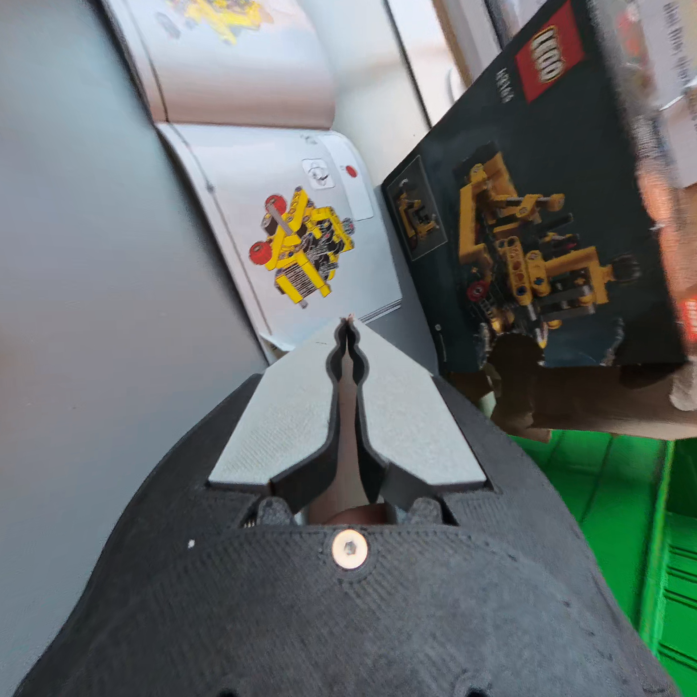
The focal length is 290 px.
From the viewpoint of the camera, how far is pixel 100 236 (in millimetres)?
112

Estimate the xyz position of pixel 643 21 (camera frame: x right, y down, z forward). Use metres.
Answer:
(0.152, -0.169, 0.151)

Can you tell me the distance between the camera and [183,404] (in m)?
0.119

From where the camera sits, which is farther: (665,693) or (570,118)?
(570,118)

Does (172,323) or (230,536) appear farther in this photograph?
(172,323)

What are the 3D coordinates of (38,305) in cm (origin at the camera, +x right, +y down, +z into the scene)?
(-10.6, -1.5, 10.0)

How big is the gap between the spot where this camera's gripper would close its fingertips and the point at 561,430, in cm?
16.5

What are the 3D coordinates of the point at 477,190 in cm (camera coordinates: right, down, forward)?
(6.6, -8.1, 15.0)

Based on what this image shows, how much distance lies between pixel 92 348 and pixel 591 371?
0.228m

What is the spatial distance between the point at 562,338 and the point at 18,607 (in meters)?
0.217

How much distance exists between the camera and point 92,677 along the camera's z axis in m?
0.037

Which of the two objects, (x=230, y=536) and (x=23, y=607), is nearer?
(x=230, y=536)

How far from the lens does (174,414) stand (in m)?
0.117

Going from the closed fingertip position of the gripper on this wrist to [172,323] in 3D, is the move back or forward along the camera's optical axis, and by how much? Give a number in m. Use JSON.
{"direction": "back", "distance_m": 0.031}

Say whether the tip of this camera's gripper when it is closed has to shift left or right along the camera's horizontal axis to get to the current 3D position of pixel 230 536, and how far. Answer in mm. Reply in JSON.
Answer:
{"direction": "left", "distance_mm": 20}

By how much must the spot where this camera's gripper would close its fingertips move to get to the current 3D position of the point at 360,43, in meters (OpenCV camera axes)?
(0.009, -0.209, 0.061)

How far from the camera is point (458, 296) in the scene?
0.180 m

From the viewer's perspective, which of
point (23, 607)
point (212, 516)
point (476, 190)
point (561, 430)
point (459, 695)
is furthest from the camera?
point (561, 430)

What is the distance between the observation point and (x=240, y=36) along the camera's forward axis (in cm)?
13.6

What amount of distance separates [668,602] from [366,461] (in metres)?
0.356

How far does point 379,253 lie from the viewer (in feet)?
0.600

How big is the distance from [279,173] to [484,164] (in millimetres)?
100

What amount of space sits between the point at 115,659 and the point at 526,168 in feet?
0.607

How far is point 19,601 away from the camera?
0.287ft

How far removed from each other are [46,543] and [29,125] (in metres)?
0.144

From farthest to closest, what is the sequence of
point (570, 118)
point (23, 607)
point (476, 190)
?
point (476, 190) → point (570, 118) → point (23, 607)

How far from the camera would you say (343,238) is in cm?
16.6
